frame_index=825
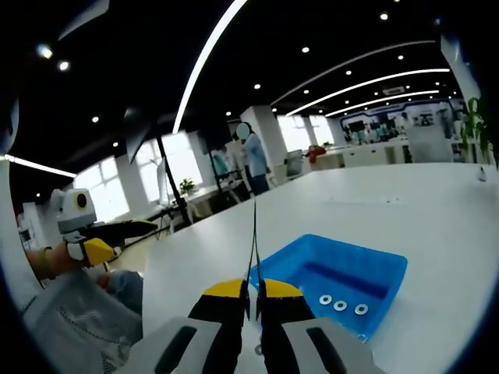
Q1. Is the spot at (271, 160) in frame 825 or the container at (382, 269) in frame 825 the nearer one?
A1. The nearer one is the container at (382, 269) in frame 825.

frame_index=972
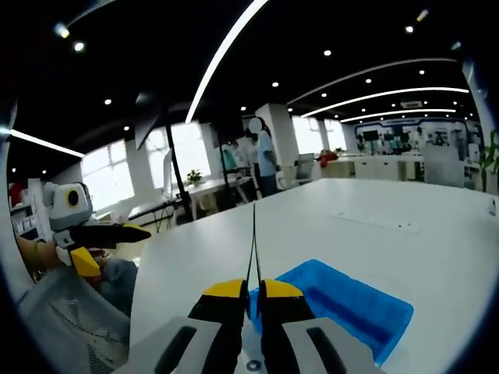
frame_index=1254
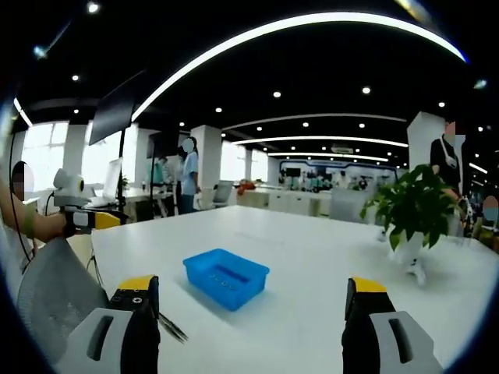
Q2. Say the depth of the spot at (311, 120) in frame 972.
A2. Roughly 5.12 metres.

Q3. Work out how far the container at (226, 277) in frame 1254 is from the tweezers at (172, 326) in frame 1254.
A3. Roughly 0.20 metres.

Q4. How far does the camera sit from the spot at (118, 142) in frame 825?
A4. Depth: 2.85 metres.

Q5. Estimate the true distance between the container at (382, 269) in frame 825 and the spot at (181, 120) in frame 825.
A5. The distance is about 4.49 metres.

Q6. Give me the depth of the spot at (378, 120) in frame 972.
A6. Somewhere near 4.11 metres.

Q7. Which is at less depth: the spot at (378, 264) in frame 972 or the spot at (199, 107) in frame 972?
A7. It's the spot at (378, 264) in frame 972.

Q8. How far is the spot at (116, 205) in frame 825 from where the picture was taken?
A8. About 3.32 metres.

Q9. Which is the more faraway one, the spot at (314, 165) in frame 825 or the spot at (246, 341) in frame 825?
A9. I'd go with the spot at (314, 165) in frame 825.

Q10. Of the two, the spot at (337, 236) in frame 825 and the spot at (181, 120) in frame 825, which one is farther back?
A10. The spot at (181, 120) in frame 825, I'd say.

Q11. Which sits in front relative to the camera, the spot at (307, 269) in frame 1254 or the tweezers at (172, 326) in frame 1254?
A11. Looks like the tweezers at (172, 326) in frame 1254.

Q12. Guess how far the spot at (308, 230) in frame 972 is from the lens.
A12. Estimated at 0.41 metres.

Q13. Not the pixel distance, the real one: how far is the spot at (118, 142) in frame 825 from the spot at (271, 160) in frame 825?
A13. I get 4.02 metres.

